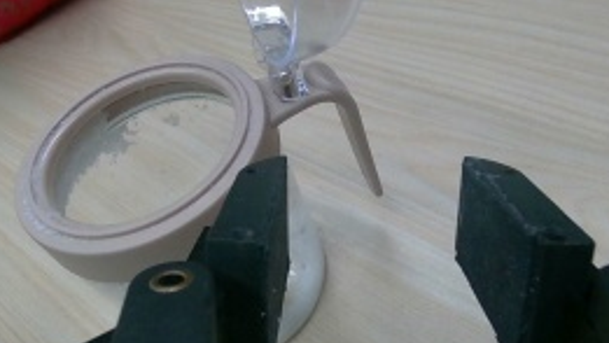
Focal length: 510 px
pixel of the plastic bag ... No plastic bag in this image
the jar at 145,171 z distance from camera ... 169 millimeters
